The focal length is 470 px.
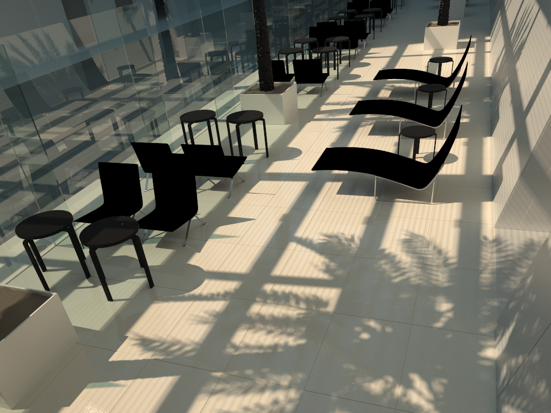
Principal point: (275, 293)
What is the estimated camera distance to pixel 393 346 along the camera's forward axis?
4634 mm

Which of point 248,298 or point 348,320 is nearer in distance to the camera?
point 348,320

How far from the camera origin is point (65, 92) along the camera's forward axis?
6692 millimetres

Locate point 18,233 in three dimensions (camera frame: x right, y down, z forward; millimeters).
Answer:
(-3078, -720, 5621)

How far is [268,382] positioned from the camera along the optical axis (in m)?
4.41

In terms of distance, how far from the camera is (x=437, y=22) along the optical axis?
48.9ft

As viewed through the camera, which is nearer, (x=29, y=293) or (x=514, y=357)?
(x=514, y=357)

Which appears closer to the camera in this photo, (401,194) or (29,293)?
(29,293)

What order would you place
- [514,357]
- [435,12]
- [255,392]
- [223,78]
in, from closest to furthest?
[514,357]
[255,392]
[223,78]
[435,12]

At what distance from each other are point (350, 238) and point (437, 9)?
20565mm

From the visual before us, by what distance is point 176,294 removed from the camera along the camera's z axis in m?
5.65

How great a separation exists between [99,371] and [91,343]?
486mm

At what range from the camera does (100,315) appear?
215 inches

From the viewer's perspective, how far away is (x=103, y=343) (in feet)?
16.6

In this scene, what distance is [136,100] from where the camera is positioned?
8182mm

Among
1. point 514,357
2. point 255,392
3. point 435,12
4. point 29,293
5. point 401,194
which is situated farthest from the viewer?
point 435,12

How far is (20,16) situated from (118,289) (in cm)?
1920

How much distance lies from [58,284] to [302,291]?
3.18m

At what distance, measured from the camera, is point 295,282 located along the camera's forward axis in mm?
5638

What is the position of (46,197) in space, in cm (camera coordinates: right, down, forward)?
(-310, -131, 634)

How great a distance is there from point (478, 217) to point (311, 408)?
157 inches

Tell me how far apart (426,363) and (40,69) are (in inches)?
240

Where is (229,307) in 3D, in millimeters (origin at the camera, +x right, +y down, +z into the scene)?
(-525, 161, 5355)
